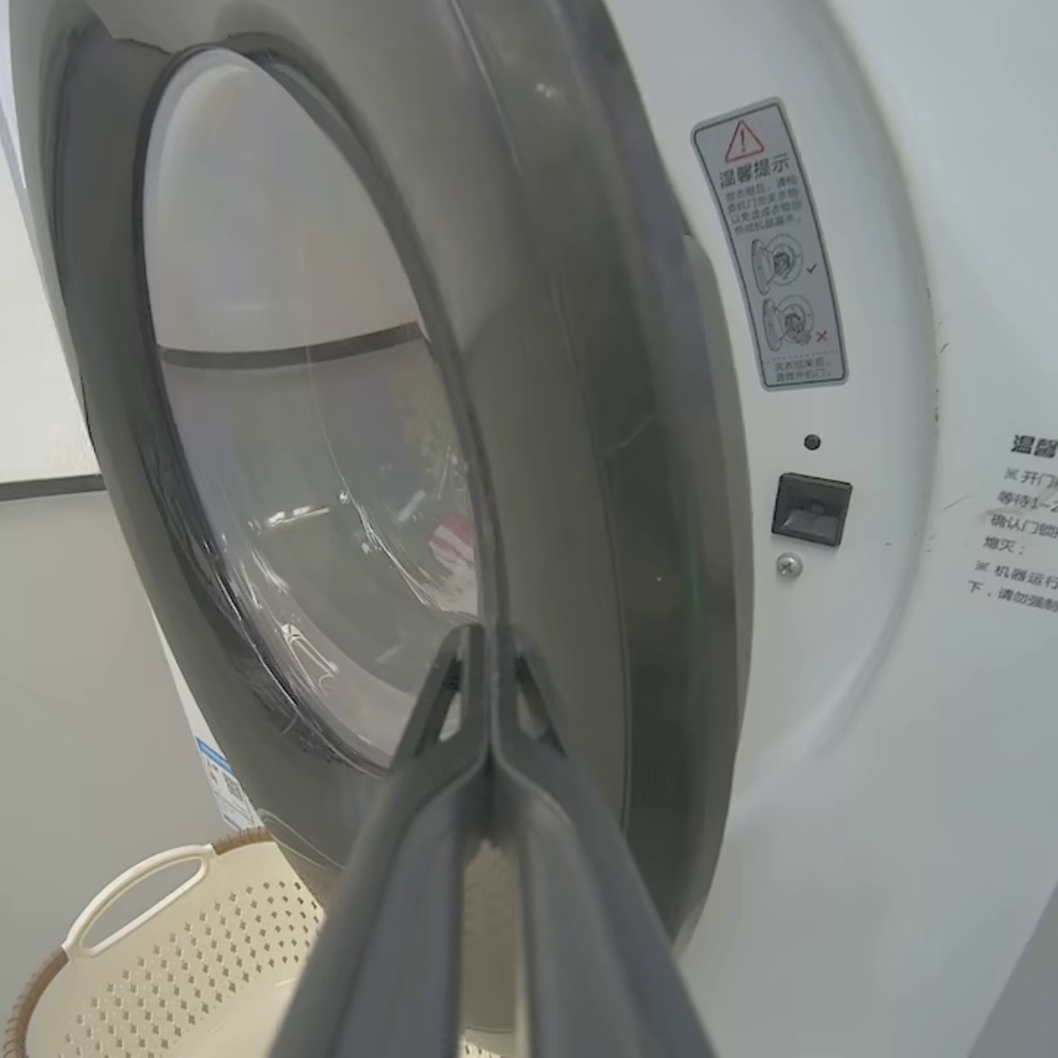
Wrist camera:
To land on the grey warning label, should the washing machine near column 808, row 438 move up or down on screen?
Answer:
up
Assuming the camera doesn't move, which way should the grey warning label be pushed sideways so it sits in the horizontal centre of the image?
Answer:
left
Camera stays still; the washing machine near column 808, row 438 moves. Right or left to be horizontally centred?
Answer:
left
